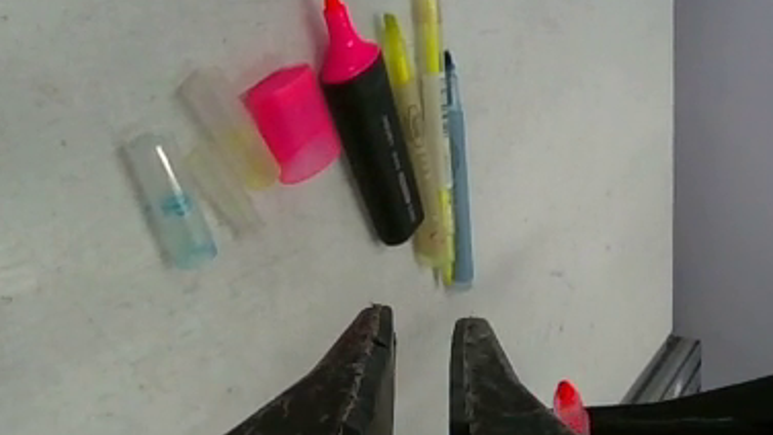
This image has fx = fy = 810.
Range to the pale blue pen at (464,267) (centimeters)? 36.3 cm.
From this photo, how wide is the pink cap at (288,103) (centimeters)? 2.3 cm
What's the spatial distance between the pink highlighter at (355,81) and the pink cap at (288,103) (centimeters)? Roughly 3.2 cm.
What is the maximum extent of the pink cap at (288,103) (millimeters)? About 33 mm, I think.
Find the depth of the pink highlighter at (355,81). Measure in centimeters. That's 27.2 cm.
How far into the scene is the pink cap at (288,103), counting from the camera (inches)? 9.8 in or so.
